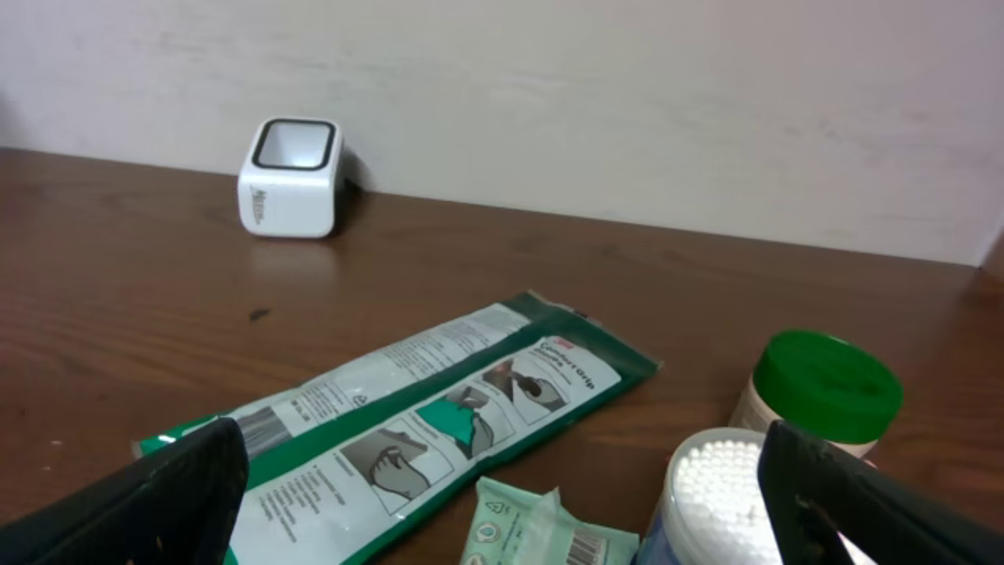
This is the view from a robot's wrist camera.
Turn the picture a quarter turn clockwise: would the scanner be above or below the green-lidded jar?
Above
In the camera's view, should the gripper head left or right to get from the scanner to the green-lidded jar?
Right
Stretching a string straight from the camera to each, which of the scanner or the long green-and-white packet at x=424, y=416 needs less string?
The long green-and-white packet
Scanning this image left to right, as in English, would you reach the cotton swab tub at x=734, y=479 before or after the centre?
After
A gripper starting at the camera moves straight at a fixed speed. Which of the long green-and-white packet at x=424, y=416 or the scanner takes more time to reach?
The scanner
